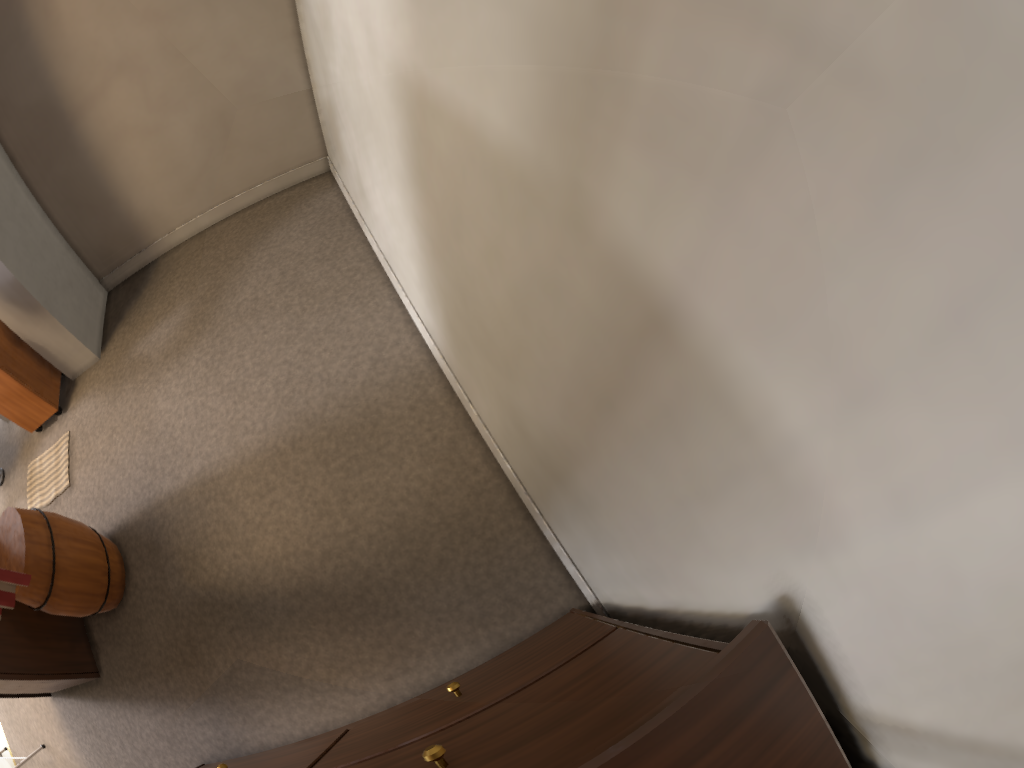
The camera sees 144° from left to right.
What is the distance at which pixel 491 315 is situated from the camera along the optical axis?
639mm

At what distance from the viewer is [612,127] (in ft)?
0.777

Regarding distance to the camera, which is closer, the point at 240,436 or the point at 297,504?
the point at 297,504

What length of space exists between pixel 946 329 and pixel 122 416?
196.3 centimetres

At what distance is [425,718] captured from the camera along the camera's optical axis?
0.559m

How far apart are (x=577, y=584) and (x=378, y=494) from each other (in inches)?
23.26

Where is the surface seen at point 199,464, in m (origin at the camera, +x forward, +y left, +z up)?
(1.028, 1.013, -0.261)

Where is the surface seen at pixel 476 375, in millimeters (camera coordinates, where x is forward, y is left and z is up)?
(912, 80, 19)

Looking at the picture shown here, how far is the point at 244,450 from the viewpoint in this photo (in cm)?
106.9

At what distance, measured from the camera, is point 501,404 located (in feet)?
2.736

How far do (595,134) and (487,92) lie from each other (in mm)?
163

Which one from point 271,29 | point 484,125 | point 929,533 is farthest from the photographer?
point 271,29

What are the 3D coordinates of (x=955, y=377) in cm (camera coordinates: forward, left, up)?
(10.6, -20.5, 0.3)

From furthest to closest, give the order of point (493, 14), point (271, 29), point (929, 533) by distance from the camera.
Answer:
point (271, 29) > point (493, 14) > point (929, 533)

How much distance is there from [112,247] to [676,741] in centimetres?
247.0

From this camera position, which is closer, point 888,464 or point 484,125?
point 888,464

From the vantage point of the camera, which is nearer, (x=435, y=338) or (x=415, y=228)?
(x=415, y=228)

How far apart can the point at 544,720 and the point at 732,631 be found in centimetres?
24.8

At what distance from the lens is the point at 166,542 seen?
2.934 ft

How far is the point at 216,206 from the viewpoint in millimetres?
1476

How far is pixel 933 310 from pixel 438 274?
80.3cm

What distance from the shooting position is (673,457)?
36.3cm

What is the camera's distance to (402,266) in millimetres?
1123
